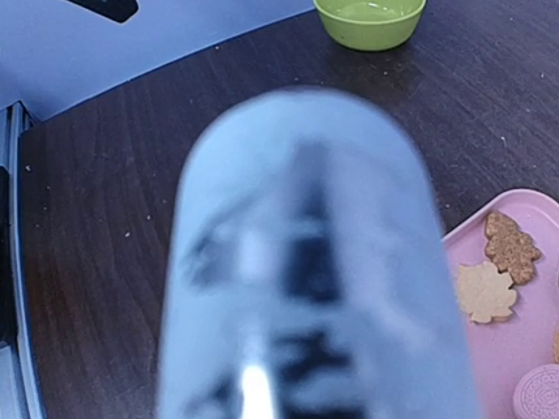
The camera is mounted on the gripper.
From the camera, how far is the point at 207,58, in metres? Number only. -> 0.459
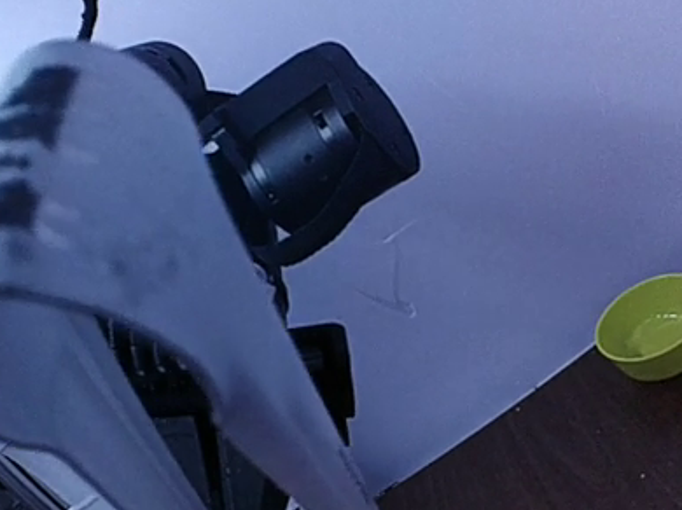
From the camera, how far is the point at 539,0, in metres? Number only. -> 0.550
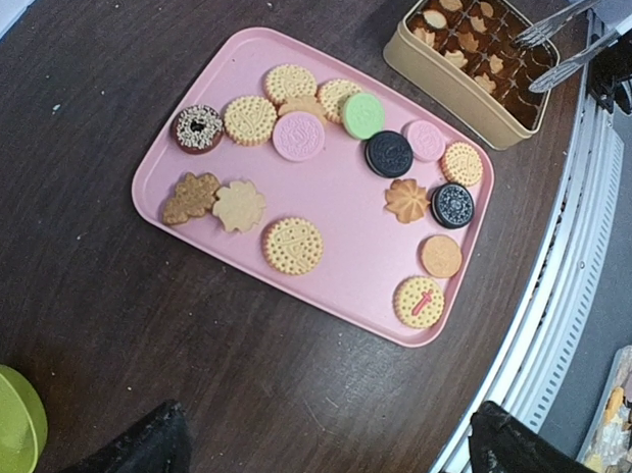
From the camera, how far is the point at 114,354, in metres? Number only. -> 0.253
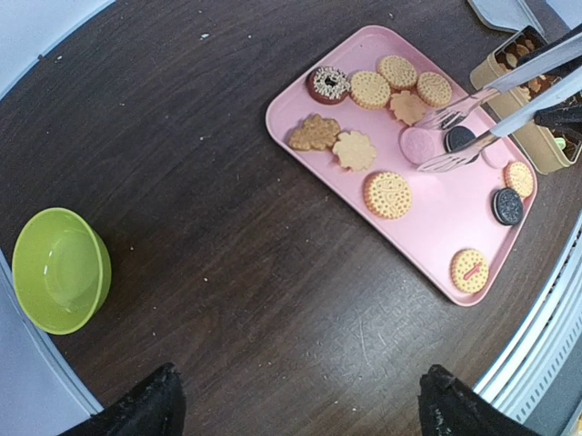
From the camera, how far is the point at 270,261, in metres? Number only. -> 0.284
